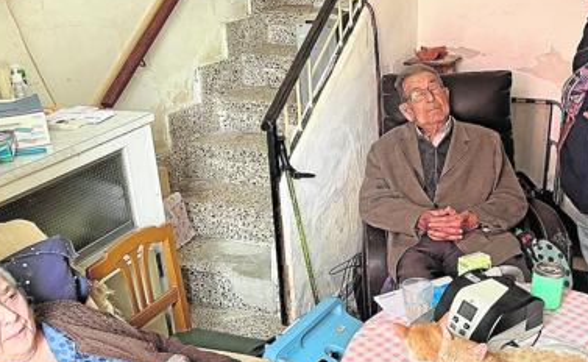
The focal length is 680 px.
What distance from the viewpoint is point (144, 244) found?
213 centimetres

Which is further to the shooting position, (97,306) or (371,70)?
(371,70)

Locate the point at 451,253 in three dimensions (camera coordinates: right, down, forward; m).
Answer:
(0.55, 0.25, 2.32)

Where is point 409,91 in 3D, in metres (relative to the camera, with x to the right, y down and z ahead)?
(0.41, -0.32, 2.41)

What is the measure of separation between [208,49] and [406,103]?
1.56m

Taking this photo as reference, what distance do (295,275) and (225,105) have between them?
4.12 ft

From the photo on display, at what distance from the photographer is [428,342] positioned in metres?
1.28

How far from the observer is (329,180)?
2850mm

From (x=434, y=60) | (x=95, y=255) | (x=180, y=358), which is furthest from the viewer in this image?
(x=434, y=60)

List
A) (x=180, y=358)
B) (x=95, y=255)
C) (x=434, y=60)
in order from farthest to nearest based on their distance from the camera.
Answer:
(x=434, y=60)
(x=95, y=255)
(x=180, y=358)

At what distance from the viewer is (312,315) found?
2.13 meters

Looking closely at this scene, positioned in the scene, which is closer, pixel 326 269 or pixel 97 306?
pixel 97 306

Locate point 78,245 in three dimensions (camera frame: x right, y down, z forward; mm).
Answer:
(-689, 210, 2271)

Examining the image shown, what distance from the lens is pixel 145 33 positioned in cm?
318

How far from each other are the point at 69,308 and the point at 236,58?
228 cm

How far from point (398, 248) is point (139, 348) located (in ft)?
3.28

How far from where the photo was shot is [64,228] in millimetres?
2207

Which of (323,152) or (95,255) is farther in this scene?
(323,152)

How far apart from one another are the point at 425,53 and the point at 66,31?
1626 mm

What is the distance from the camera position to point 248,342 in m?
2.24

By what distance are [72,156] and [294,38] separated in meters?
1.99

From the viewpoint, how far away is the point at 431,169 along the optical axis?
2428mm

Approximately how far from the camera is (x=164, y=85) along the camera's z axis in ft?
11.2
